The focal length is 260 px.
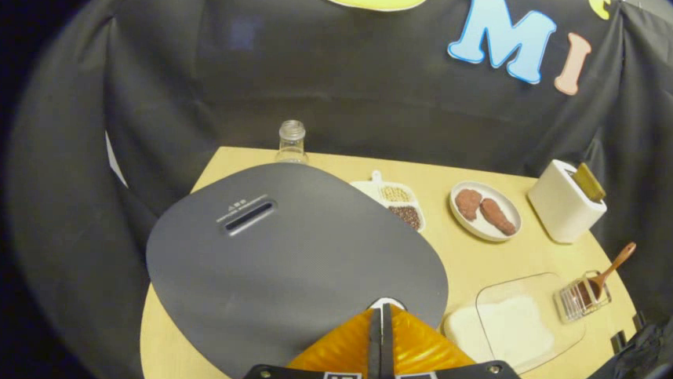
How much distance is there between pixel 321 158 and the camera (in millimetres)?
696

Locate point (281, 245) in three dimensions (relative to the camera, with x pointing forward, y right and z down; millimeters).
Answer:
(196, -45, 50)

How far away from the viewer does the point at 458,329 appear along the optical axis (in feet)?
0.93

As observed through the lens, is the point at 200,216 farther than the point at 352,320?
Yes

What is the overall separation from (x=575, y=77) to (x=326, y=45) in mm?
870

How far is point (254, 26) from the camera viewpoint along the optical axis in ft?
1.49

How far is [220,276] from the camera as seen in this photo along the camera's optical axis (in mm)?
170

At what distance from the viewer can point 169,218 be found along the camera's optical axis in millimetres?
200

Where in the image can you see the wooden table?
(190, 364)

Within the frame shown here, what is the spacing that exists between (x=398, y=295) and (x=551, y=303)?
0.46 m

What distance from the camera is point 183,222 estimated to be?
0.656 feet

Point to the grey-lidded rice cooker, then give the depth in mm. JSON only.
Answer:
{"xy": [285, 262], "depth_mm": 184}

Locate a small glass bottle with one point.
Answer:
[290, 140]

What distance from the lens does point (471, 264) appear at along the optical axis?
43.3 centimetres

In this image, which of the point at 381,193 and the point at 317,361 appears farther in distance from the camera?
the point at 381,193

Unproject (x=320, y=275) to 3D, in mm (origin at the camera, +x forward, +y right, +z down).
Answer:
(178, -14, 73)

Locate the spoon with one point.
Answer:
(619,260)

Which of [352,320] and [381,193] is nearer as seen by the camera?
[352,320]

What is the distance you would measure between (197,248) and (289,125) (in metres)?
0.27

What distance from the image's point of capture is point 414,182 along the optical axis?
2.135 feet

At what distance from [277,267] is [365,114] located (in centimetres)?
56.7
